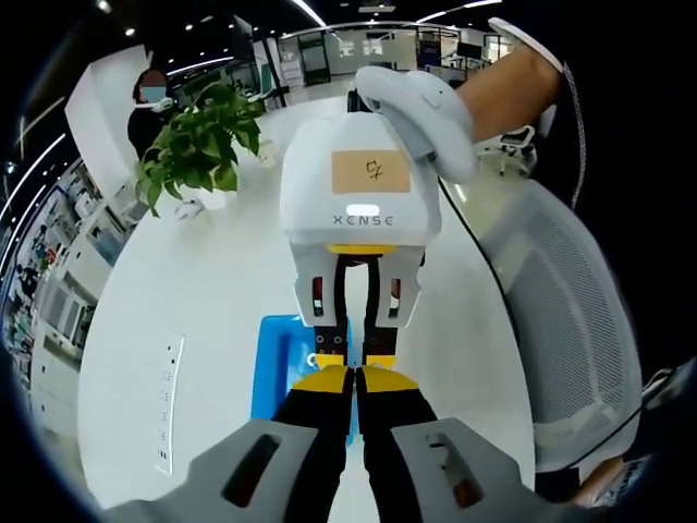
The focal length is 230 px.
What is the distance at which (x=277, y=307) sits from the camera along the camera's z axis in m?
0.360

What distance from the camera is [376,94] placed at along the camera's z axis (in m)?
0.068

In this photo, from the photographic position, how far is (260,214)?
0.523m

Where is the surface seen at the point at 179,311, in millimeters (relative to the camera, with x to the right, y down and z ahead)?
(-365, 101, 374)

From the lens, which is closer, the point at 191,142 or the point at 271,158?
the point at 191,142

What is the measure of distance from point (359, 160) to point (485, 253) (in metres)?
0.402

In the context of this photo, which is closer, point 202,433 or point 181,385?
point 202,433

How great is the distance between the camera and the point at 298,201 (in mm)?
72

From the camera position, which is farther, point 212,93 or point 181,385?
point 212,93

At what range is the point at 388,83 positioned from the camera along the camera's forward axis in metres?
0.063

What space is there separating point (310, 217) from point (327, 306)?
8.9 centimetres

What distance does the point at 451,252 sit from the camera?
0.386m

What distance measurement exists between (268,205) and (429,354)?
49.1cm

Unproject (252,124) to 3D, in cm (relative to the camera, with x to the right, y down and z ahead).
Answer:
(-23.7, -32.4, 43.1)

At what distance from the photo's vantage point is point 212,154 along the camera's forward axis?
0.361m

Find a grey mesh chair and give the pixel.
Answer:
(566, 328)

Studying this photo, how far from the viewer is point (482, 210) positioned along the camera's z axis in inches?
58.25

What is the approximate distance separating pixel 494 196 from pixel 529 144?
85.0 cm
